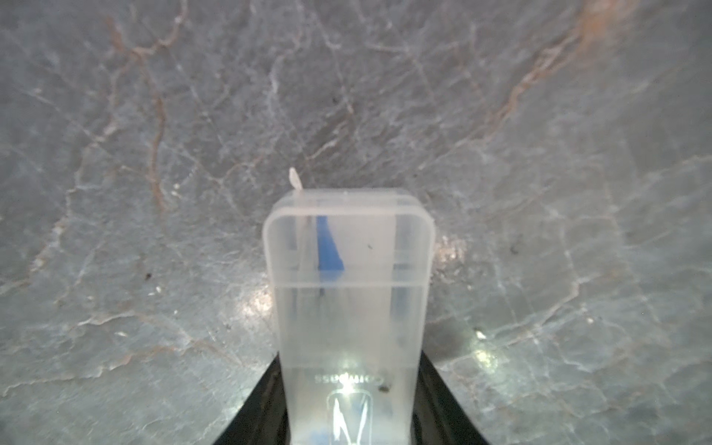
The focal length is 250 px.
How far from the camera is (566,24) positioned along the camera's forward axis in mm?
58

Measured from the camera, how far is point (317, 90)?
6.4 cm

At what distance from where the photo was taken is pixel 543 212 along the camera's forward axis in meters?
0.07

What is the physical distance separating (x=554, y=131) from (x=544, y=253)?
1.39 inches

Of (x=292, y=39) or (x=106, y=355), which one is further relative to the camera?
(x=106, y=355)

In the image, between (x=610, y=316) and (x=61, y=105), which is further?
(x=610, y=316)

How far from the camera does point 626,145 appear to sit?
6.7cm

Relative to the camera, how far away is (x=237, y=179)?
7.3 centimetres

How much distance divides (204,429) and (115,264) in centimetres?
8.2

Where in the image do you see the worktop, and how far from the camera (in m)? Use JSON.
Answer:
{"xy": [134, 154], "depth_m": 0.071}

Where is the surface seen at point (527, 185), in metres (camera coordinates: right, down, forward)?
(0.051, -0.010, 0.072)

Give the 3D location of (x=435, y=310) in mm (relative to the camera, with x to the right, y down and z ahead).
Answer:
(30, 29, 88)

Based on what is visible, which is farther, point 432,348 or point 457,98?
point 432,348

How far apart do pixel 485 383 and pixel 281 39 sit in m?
0.13

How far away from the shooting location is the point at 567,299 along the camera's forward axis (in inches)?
3.35

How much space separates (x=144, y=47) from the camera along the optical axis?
0.06 m

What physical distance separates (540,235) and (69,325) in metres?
0.17

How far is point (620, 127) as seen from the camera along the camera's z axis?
6.6 cm
